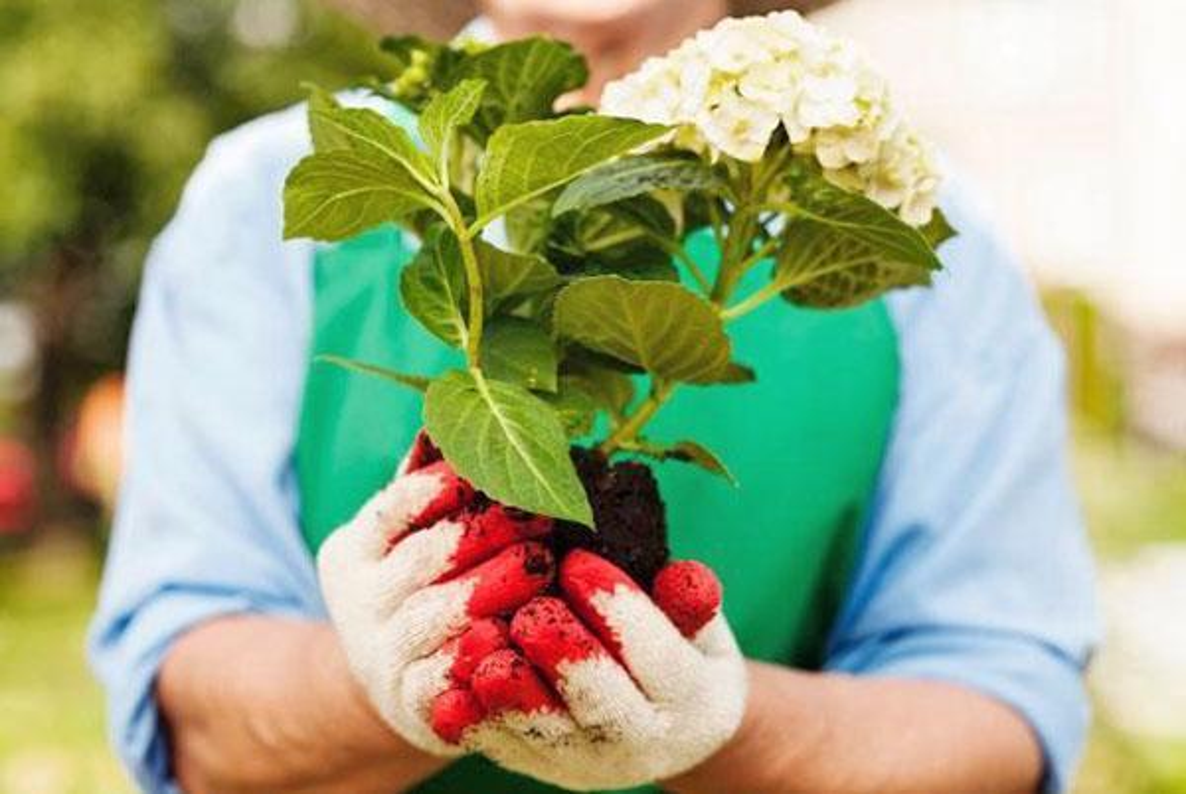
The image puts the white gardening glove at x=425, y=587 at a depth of 1.22 m.
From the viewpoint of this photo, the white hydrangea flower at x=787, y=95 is 1.19 m away.
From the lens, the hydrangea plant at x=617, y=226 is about 1.30 m away.
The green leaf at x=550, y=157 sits 1.17 m from the camera.
